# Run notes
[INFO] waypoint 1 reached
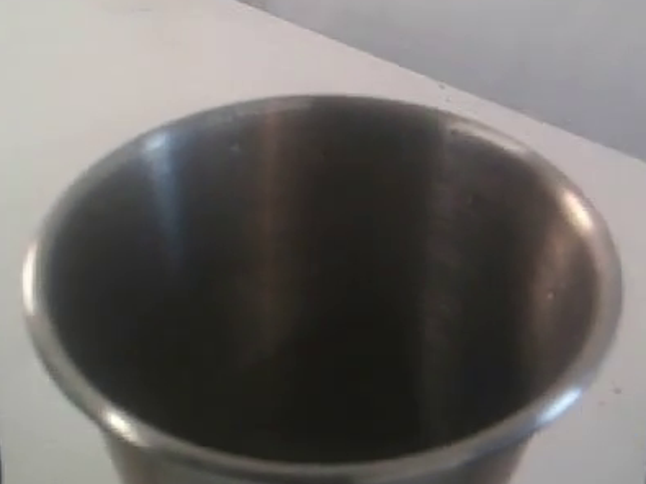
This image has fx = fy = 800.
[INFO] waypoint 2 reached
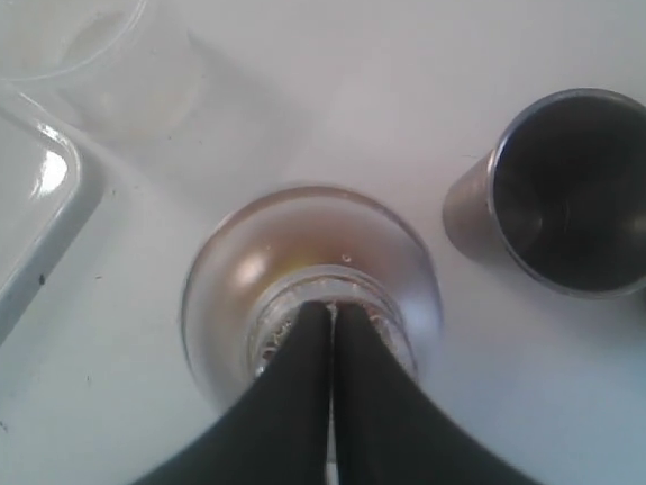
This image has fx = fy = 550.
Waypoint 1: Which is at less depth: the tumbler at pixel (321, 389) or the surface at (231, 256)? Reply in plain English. Should be the surface at (231, 256).
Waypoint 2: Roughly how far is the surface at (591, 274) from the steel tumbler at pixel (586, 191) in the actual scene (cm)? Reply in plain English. The distance is about 5.6 cm.
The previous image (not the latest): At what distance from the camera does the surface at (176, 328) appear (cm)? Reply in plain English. Its depth is about 17.2 cm.
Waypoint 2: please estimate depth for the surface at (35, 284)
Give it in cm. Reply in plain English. Somewhere near 33.7 cm.
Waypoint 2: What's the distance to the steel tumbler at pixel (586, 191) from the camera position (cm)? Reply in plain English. It's about 28.8 cm away.
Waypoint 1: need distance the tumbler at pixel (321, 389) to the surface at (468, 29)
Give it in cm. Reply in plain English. It's about 30.6 cm.
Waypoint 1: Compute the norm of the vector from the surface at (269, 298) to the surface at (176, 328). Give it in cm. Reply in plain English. roughly 2.5 cm
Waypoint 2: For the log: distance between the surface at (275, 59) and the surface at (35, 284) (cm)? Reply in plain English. Somewhere around 20.2 cm.
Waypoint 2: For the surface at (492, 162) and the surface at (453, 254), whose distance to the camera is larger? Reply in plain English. The surface at (453, 254) is the farther one.
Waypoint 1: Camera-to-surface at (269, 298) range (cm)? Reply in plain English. 18.8 cm, roughly.
